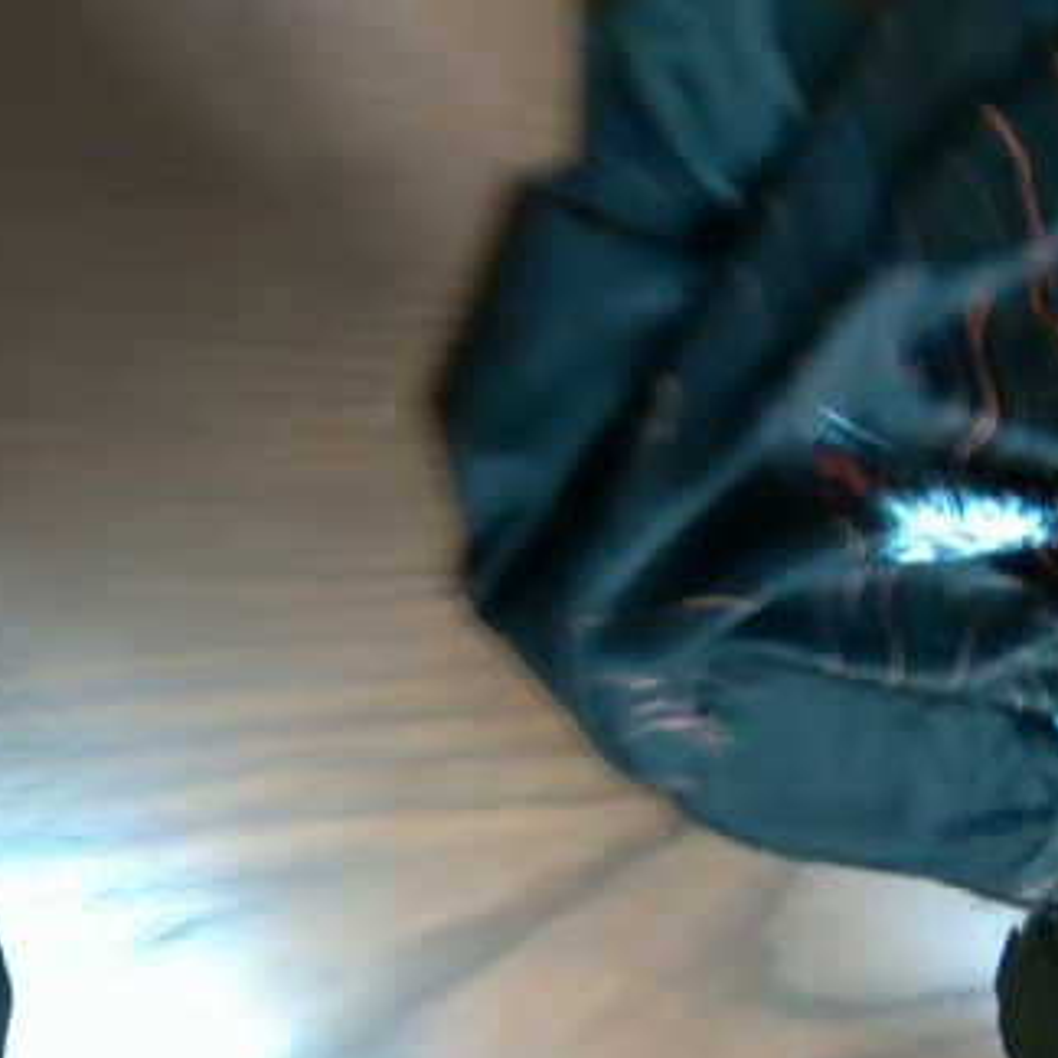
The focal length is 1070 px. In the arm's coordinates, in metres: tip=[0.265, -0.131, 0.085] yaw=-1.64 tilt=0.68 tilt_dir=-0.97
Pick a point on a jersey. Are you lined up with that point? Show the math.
Jersey: pixel (991, 491)
Spot straight below the gripper: (190, 760)
Offset right in the image ~ 0.197 m
Offset up in the image ~ 0.050 m
Image right, in the arm's axes = (cos(yaw), sin(yaw)) = (cos(-1.64), sin(-1.64)) = (-0.069, -0.998)
Image up, in the arm's axes = (-sin(yaw), cos(yaw)) = (0.998, -0.069)
Move = offset right * image right + offset up * image up = 0.197 * (-0.069, -0.998) + 0.050 * (0.998, -0.069) = (0.036, -0.200) m
Goal = tip + move = (0.265, -0.131) + (0.036, -0.200) = (0.301, -0.331) m
Distance to move = sqrt(0.036**2 + (-0.200)**2) = 0.203 m
Lined up (within 0.02 m)? 0.203 >= 0.02, so no
